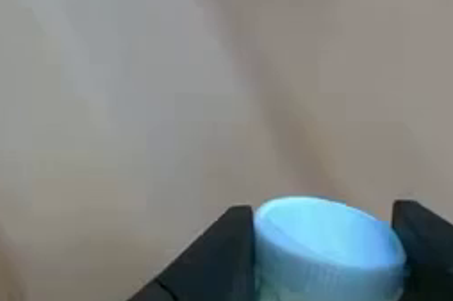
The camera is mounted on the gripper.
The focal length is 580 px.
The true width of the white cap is 1.0 inches.
